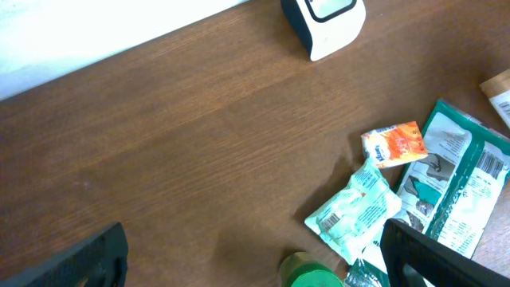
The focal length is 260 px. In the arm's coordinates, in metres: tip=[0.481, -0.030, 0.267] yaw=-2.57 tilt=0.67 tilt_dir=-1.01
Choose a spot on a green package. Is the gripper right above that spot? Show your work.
Green package: pixel (450, 184)
Spot straight below the gripper: (253, 210)
Offset right in the picture ~ 0.280 m
Offset up in the picture ~ 0.038 m
Picture right, in the arm's axes = (cos(yaw), sin(yaw)) = (cos(-2.57), sin(-2.57)) = (-0.841, -0.541)
Picture up, in the arm's axes = (-sin(yaw), cos(yaw)) = (0.541, -0.841)
Move = offset right * picture right + offset up * picture up = 0.280 * (-0.841, -0.541) + 0.038 * (0.541, -0.841) = (-0.215, -0.183) m
Target = tip + move = (0.481, -0.030) + (-0.215, -0.183) = (0.266, -0.213) m
Length of the move = sqrt((-0.215)**2 + (-0.183)**2) = 0.282 m
Lined up (within 0.02 m)? 0.282 >= 0.02, so no
